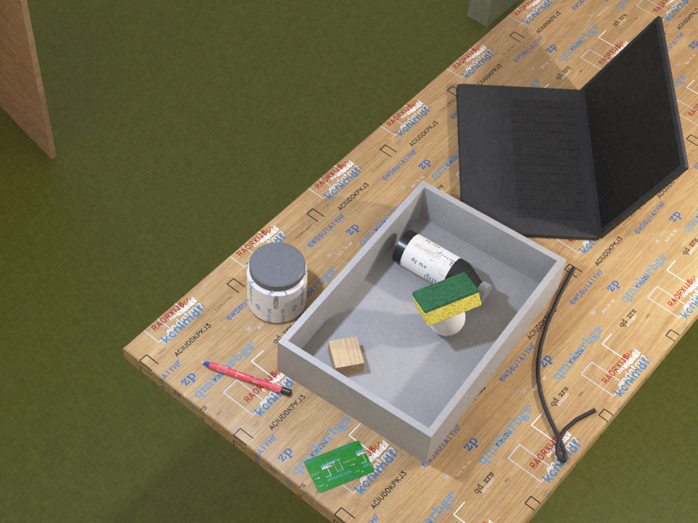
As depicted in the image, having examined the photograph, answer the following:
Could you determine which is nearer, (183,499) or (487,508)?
(487,508)

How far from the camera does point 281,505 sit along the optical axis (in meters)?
2.527

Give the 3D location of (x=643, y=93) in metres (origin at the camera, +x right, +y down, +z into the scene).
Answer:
(0.475, -0.271, 2.109)

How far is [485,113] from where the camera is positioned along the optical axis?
2239 millimetres

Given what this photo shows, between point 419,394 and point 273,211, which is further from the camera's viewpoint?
point 273,211

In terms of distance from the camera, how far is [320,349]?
1.943 metres

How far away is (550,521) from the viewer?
253.7 centimetres

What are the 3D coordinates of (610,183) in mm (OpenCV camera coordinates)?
(421, -126, 2108)

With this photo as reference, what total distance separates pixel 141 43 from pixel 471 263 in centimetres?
150.9

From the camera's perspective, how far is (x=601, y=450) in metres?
2.636

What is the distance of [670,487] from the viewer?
2595 millimetres

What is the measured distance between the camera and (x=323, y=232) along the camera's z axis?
81.93 inches

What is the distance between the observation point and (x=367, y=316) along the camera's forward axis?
6.509 ft

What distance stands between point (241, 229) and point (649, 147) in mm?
1139

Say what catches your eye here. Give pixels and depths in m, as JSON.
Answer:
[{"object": "pen", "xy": [248, 378], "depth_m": 1.899}, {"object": "sponge", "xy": [446, 298], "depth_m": 1.893}]

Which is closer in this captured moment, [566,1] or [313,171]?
[566,1]

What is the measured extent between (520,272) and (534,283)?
29 mm

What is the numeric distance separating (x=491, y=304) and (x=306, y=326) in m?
0.301
